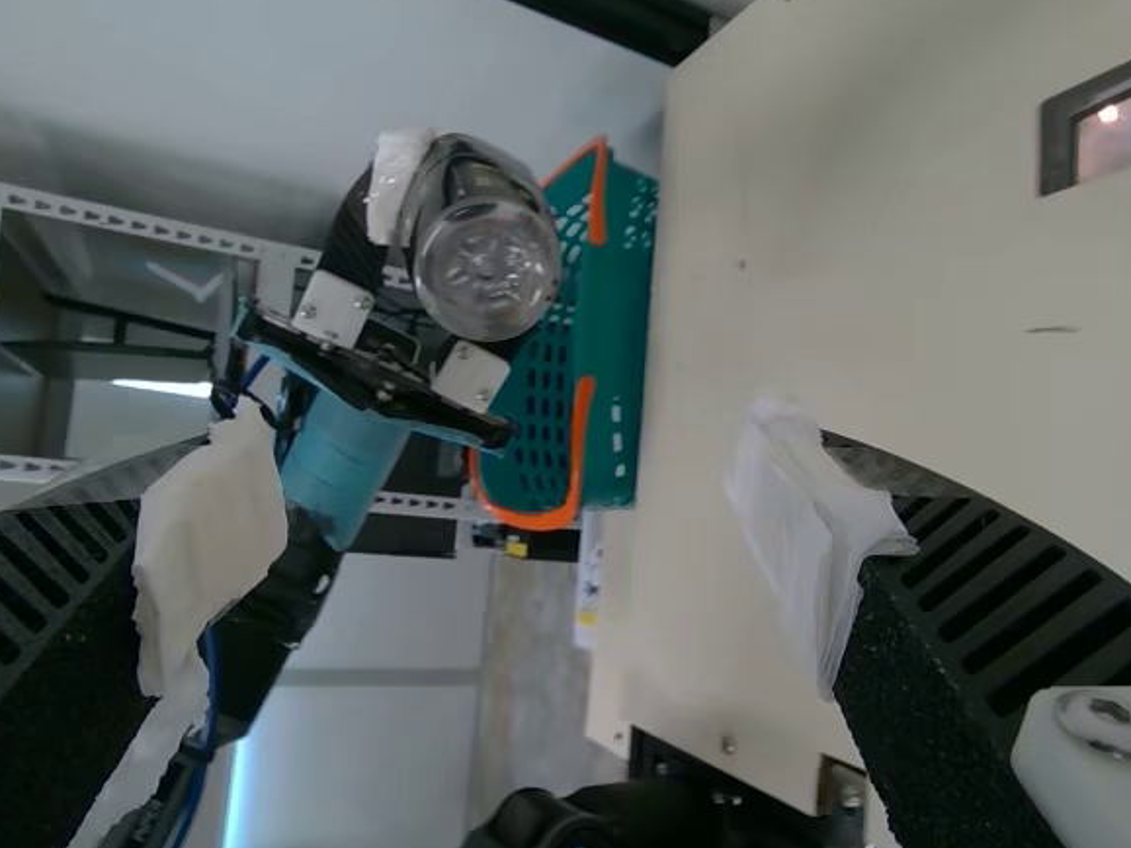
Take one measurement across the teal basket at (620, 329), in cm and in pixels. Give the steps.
Physical size ≈ 38.1 cm
Edges: (550, 528), (583, 149)
Size in the image = √((583 − 550)² + (528 − 149)²) = 380 px
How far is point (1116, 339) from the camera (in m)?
0.341
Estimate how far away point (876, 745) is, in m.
0.083
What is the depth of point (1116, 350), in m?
0.341
